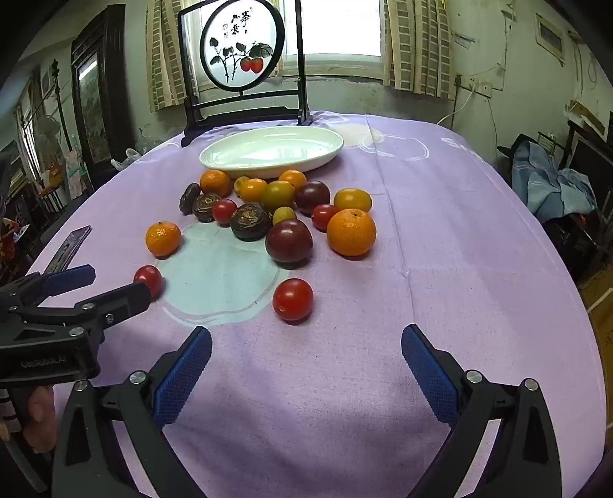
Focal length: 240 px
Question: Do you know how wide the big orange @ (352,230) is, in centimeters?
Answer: 4.4 cm.

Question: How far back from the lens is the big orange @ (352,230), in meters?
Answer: 0.198 m.

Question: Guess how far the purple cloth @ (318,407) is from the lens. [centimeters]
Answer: 12.5 cm.

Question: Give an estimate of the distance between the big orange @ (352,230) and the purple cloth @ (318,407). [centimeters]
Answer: 14.0 cm.

